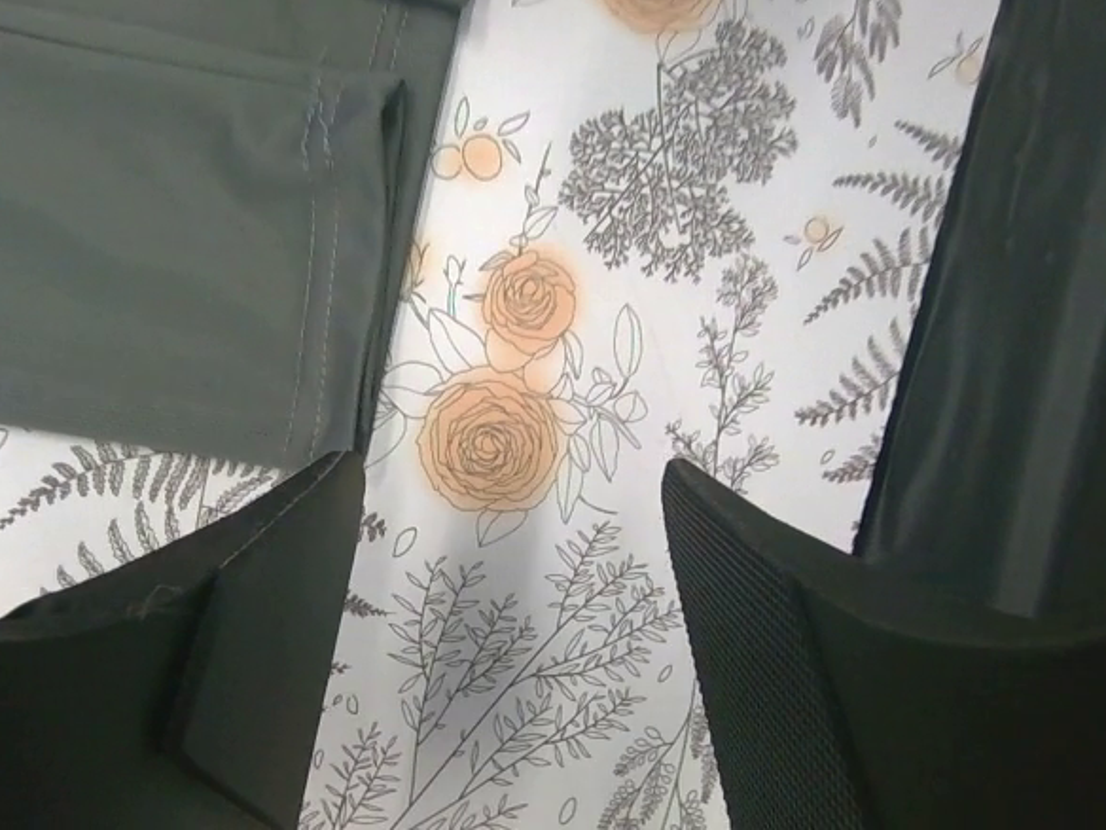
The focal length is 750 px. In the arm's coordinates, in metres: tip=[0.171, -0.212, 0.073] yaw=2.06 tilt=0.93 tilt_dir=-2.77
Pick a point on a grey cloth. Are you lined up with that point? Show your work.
Grey cloth: pixel (180, 110)
Going straight down, the gripper lands at: (479, 457)
Error right in the picture: about -0.081 m
Error up in the picture: about 0.092 m
Picture right, in the arm's axes = (cos(yaw), sin(yaw)) = (cos(2.06), sin(2.06)) = (-0.470, 0.883)
Picture up, in the arm's axes = (-sin(yaw), cos(yaw)) = (-0.883, -0.470)
Move = error right * picture right + error up * picture up = -0.081 * (-0.470, 0.883) + 0.092 * (-0.883, -0.470) = (-0.043, -0.115) m
New position = tip + move = (0.171, -0.212) + (-0.043, -0.115) = (0.128, -0.327) m
Distance to move = sqrt((-0.043)^2 + (-0.115)^2) = 0.123 m
Lined up (within 0.02 m)? 0.123 >= 0.02, so no
